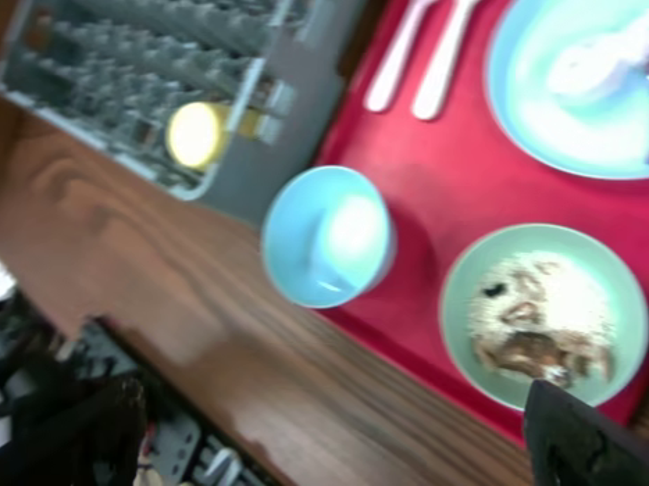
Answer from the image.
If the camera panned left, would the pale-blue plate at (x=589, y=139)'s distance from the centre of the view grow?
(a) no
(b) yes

(b)

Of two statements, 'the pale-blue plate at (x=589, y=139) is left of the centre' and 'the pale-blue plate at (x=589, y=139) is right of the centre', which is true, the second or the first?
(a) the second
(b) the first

(a)

